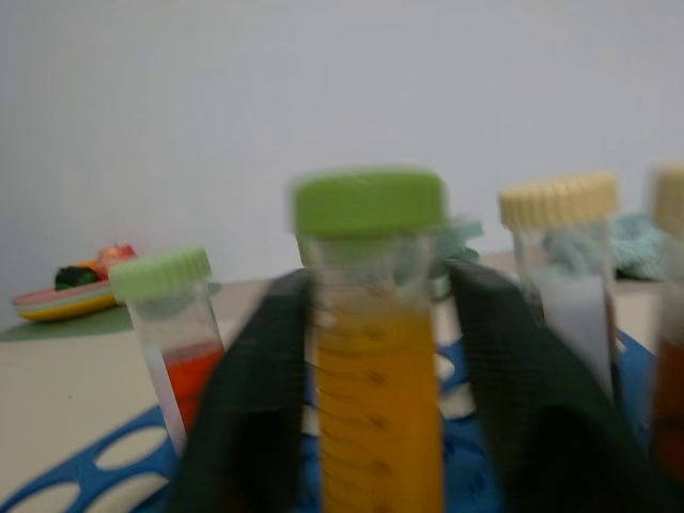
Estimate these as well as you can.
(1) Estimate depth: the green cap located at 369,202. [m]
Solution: 0.083 meters
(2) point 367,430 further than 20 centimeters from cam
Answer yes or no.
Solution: No
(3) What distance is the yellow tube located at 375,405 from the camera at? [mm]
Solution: 89 millimeters
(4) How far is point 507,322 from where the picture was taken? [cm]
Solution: 7.0 centimeters
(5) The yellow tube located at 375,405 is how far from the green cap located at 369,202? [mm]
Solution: 42 millimeters
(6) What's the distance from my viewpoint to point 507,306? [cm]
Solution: 7.3 centimeters
